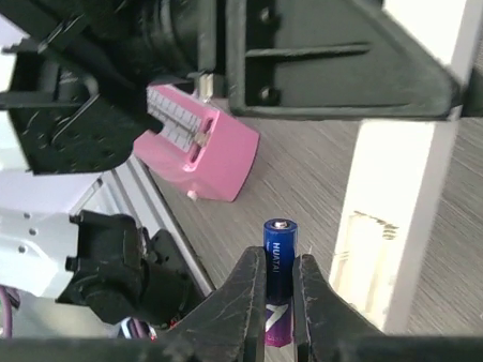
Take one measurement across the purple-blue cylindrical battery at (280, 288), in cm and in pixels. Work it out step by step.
Real span ≈ 4.0 cm
Opposite edges: (280, 219), (280, 346)
Apparent span = 346 − 219 = 127 px
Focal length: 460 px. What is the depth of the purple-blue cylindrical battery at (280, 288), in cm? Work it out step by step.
Depth = focal length × real span / apparent span = 460 × 4.0 / 127 = 14.5 cm
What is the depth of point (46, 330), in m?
0.65
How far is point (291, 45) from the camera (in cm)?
17.9
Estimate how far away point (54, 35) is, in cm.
23.2
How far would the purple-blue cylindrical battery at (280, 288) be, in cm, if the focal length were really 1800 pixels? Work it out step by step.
Depth = focal length × real span / apparent span = 1800 × 4.0 / 127 = 56.7 cm
